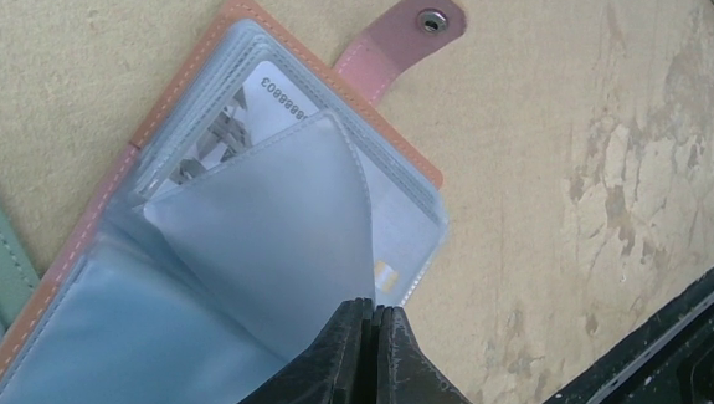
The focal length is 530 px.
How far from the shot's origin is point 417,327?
0.711 ft

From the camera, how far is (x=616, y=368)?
1.047 feet

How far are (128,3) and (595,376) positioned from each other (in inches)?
11.77

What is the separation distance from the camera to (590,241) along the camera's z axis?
11.76 inches

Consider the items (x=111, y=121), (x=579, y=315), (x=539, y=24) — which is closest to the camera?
(x=111, y=121)

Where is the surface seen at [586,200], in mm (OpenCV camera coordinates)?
(132, -1, 296)

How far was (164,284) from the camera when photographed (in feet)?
0.494

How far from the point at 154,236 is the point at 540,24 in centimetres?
21.6

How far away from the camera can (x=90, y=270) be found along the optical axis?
0.138m

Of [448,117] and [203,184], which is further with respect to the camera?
[448,117]

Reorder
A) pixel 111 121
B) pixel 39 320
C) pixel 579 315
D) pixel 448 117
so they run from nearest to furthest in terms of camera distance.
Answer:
pixel 39 320
pixel 111 121
pixel 448 117
pixel 579 315

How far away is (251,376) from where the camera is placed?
165 mm

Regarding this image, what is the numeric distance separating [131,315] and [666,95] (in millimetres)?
368

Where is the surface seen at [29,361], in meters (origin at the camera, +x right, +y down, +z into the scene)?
(-0.075, 0.037, 0.127)

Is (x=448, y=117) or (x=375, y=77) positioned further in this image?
(x=448, y=117)

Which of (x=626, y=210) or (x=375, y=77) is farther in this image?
(x=626, y=210)

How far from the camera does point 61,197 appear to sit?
0.473ft

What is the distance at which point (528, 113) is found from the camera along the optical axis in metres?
0.263

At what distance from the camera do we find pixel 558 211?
279mm

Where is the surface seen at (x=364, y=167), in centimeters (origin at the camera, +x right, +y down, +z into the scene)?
(0.3, -1.1, 17.6)

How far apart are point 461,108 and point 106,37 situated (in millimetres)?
141

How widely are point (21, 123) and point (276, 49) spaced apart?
6.8cm

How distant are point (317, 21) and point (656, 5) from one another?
28.1 cm
